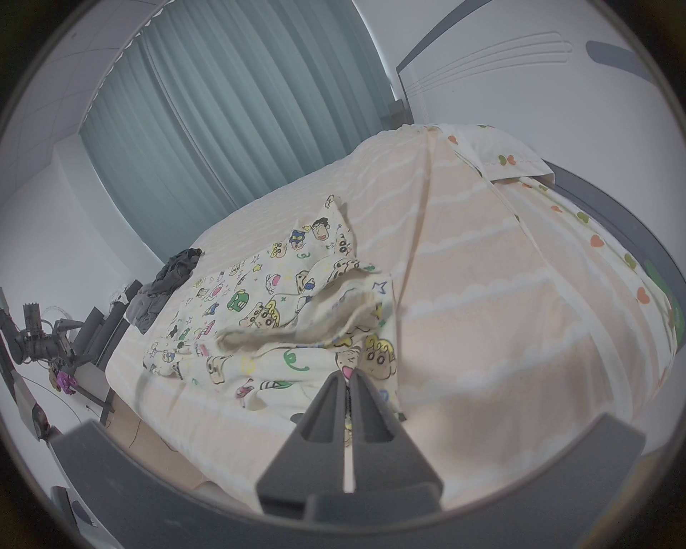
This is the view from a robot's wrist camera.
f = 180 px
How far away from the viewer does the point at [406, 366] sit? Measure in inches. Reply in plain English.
In this image, the depth of the point at [406, 366] is roughly 5.8 inches.

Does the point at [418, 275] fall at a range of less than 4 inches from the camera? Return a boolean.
False

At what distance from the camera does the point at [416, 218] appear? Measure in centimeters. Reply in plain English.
Seen from the camera, the point at [416, 218] lies at a depth of 23.9 centimeters.

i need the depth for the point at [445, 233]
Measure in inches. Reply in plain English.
Measured from the camera, the point at [445, 233] is 8.6 inches away.

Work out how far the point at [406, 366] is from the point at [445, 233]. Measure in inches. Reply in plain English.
The 3D distance between the point at [406, 366] and the point at [445, 233] comes to 6.7 inches.

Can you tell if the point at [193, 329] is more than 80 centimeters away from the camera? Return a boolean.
False

